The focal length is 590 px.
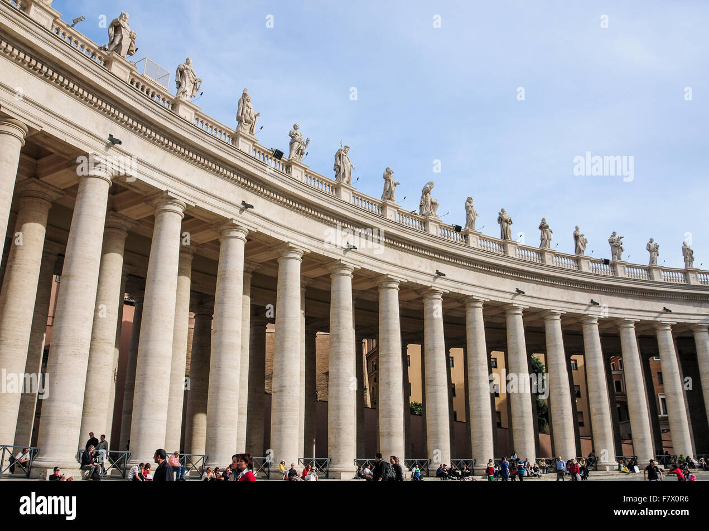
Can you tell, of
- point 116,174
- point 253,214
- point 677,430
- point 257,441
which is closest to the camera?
point 116,174

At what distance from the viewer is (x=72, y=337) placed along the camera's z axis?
24.3 m

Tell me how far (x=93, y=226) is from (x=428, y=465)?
27952 millimetres

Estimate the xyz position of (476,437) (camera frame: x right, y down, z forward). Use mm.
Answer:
(9140, 12916, 44099)

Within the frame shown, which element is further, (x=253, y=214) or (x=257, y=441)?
(x=257, y=441)

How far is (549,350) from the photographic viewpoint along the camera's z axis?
49884mm

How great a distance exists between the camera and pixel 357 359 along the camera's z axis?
53125 millimetres

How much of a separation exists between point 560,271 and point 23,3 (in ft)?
145

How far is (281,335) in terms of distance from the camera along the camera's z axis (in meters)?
34.7

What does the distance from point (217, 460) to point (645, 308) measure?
4387 centimetres

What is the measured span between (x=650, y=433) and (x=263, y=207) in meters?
40.2

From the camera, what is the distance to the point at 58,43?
24.8 meters

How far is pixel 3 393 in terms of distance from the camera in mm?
25695

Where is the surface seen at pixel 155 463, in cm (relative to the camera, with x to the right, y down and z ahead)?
(-871, 871, 2573)

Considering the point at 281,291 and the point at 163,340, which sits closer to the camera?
the point at 163,340

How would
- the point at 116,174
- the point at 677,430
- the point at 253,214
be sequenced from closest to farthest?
the point at 116,174, the point at 253,214, the point at 677,430

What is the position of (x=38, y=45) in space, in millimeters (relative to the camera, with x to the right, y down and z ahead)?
(-12986, -9047, 24071)

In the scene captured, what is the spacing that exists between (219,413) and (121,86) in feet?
55.6

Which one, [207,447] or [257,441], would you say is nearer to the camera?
[207,447]

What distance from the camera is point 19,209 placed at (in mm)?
30350

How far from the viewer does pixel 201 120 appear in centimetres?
3343

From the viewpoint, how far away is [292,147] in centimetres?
3850

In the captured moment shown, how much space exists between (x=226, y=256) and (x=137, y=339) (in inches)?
405
